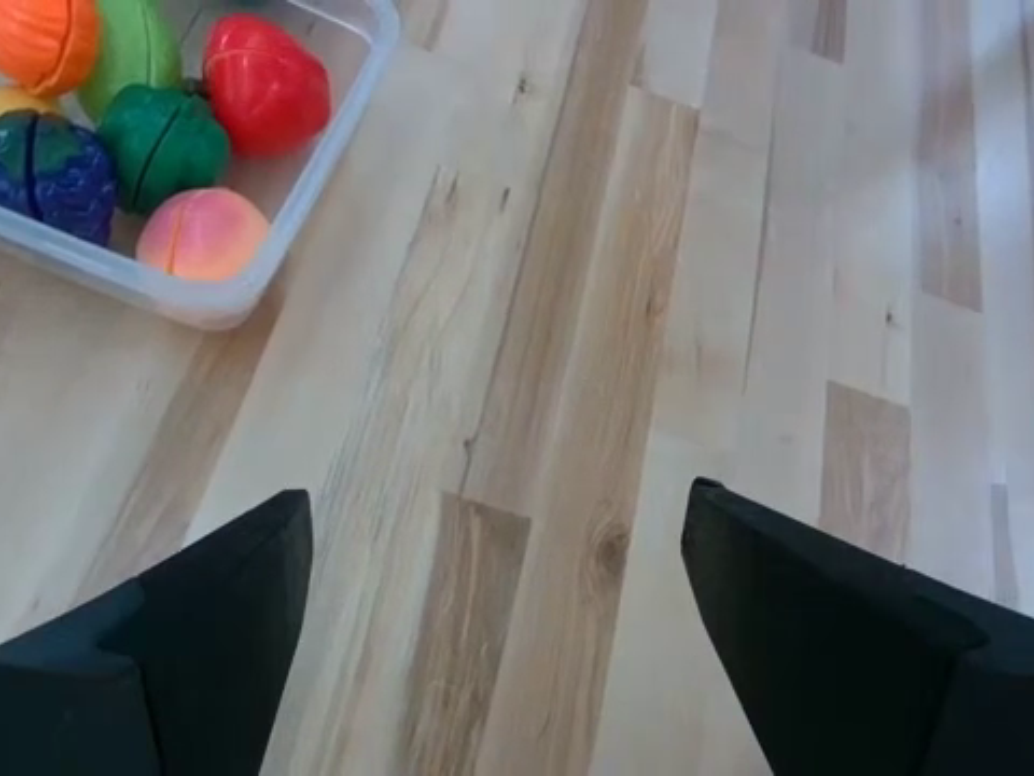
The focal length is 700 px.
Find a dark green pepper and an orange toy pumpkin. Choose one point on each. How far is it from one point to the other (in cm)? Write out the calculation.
Dark green pepper: pixel (166, 141), depth ≈ 26.8 cm
Orange toy pumpkin: pixel (31, 33), depth ≈ 25.8 cm
Offset across the image ≈ 6.0 cm
Depth offset = 26.8 - 25.8 = 1.0 cm
Distance = √(offset across the image² + depth offset²) = √(6.0² + 1.0²) = 6.1 cm
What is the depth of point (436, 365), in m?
0.314
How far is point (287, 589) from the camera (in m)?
0.093
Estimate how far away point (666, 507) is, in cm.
30.8
